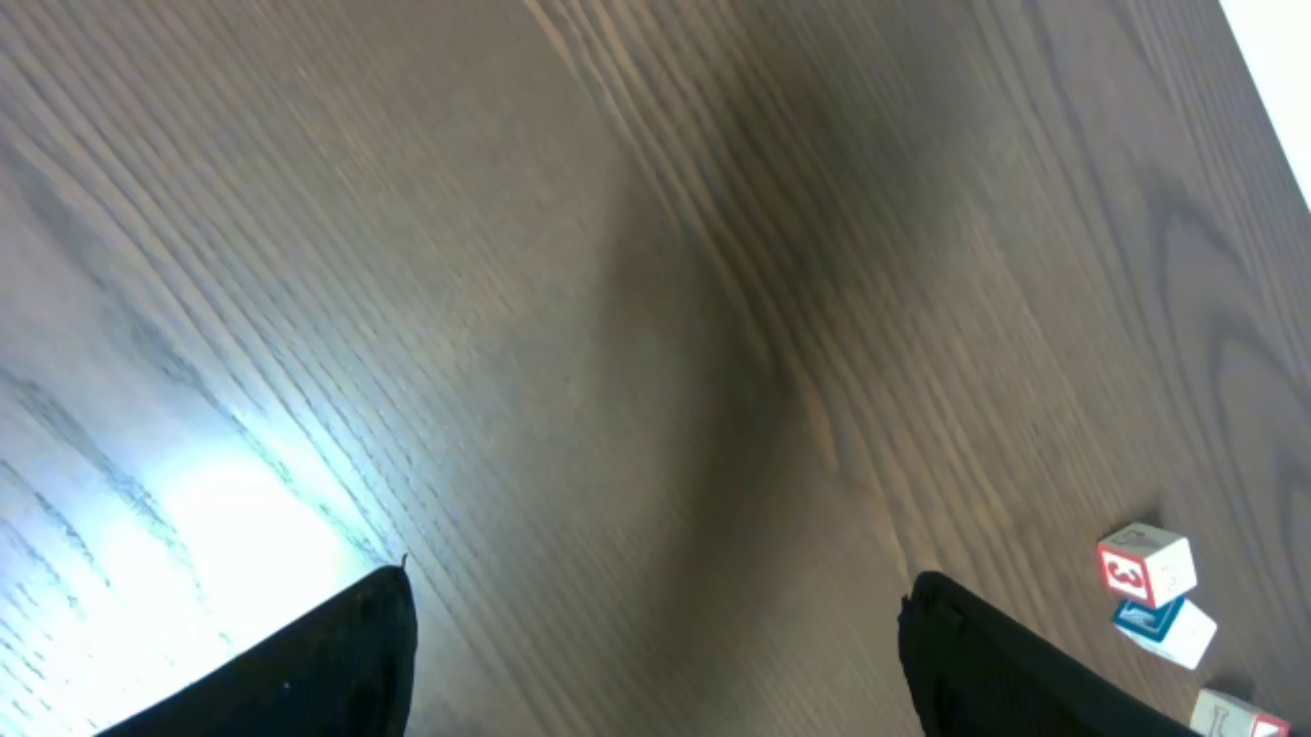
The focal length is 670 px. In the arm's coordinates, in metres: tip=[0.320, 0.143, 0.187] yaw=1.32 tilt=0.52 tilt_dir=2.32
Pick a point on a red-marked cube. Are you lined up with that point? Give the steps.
Red-marked cube: pixel (1144, 564)
Going straight down, the gripper lands at: (520, 435)
Error right in the picture ~ 0.321 m
Error up in the picture ~ -0.074 m
Picture right, in the arm's axes = (cos(yaw), sin(yaw)) = (cos(1.32), sin(1.32)) = (0.248, 0.969)
Picture up, in the arm's axes = (-sin(yaw), cos(yaw)) = (-0.969, 0.248)
Move = error right * picture right + error up * picture up = 0.321 * (0.248, 0.969) + (-0.074) * (-0.969, 0.248) = (0.151, 0.293) m
Goal = tip + move = (0.320, 0.143) + (0.151, 0.293) = (0.471, 0.436) m
Distance to move = sqrt(0.151**2 + 0.293**2) = 0.330 m
Lined up (within 0.02 m)? 0.330 >= 0.02, so no
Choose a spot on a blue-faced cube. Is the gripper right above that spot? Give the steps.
Blue-faced cube: pixel (1174, 629)
Going straight down, the gripper lands at: (520, 435)
Error right in the picture ~ 0.341 m
Error up in the picture ~ -0.111 m
Picture right, in the arm's axes = (cos(yaw), sin(yaw)) = (cos(1.32), sin(1.32)) = (0.248, 0.969)
Picture up, in the arm's axes = (-sin(yaw), cos(yaw)) = (-0.969, 0.248)
Move = error right * picture right + error up * picture up = 0.341 * (0.248, 0.969) + (-0.111) * (-0.969, 0.248) = (0.192, 0.303) m
Goal = tip + move = (0.320, 0.143) + (0.192, 0.303) = (0.512, 0.446) m
Distance to move = sqrt(0.192**2 + 0.303**2) = 0.359 m
Lined up (within 0.02 m)? 0.359 >= 0.02, so no
